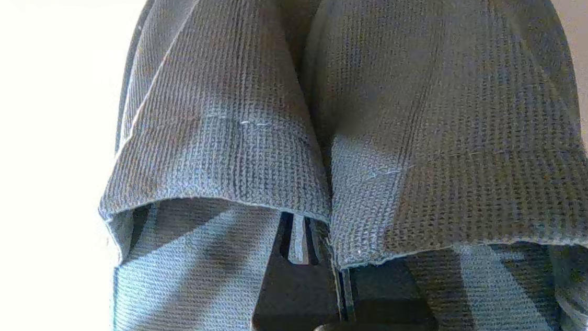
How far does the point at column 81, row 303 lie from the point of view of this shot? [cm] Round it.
31 centimetres
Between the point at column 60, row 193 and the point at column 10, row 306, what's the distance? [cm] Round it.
12 centimetres
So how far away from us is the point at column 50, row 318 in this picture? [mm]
313 millimetres
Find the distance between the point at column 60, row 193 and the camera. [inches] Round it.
13 inches
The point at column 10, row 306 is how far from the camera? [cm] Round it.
32 centimetres
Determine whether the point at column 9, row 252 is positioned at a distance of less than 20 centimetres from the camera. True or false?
false
